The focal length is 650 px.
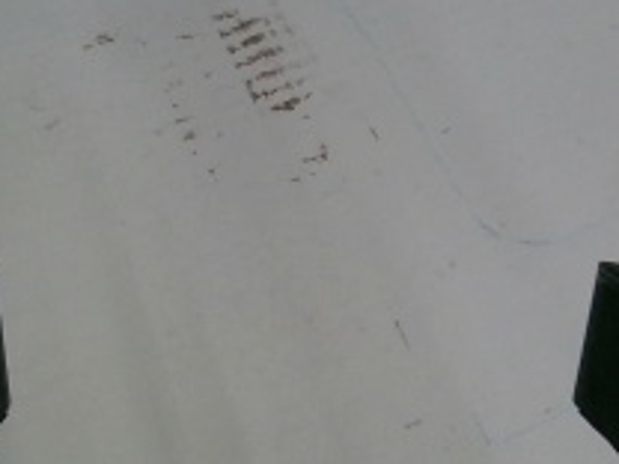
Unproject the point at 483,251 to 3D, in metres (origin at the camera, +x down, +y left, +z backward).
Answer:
(0.010, -0.084, -0.328)

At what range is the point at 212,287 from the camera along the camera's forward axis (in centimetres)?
29.1

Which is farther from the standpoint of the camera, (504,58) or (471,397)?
(504,58)

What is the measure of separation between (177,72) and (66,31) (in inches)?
2.51

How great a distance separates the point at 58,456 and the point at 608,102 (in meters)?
0.340

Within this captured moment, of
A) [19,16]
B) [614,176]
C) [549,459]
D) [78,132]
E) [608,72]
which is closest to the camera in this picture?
[549,459]

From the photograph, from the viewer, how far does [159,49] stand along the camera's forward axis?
341mm

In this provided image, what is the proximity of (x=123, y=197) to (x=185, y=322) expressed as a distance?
0.226ft

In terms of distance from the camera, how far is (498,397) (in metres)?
0.297

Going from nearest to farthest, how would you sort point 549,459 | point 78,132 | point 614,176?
point 549,459
point 78,132
point 614,176

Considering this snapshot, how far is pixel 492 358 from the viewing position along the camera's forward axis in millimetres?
304

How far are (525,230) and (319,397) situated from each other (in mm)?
137

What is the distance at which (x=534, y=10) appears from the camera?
405 mm

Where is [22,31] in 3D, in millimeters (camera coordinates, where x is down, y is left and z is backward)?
(-107, 152, -330)

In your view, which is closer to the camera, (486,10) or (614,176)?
(614,176)

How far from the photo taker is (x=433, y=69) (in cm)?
37.1

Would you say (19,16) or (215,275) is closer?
(215,275)

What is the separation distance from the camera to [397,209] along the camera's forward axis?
32.8 centimetres

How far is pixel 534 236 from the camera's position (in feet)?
1.107

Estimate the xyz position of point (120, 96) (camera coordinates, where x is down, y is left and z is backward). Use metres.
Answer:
(-0.069, 0.097, -0.324)

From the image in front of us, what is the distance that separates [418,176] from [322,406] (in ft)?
0.421

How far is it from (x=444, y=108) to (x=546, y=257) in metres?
0.094

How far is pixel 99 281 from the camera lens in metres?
0.282
